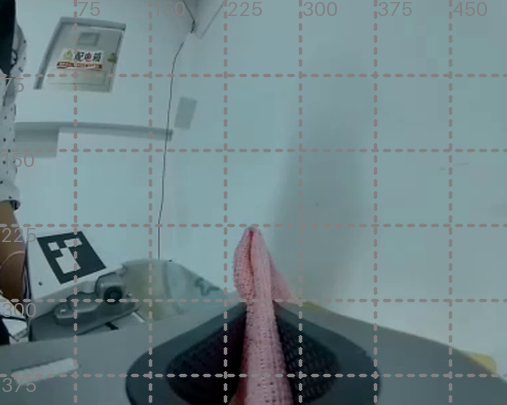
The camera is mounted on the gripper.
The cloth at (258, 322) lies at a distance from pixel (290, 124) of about 0.52 meters.
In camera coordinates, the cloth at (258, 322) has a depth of 0.09 meters.
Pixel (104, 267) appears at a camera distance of 0.17 meters.
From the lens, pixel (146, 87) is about 1.03 meters away.
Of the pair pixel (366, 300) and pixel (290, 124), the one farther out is pixel (290, 124).
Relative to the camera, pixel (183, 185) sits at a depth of 1.13 meters.
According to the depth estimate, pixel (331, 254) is 0.43 meters from the camera.
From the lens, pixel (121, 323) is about 0.15 meters away.
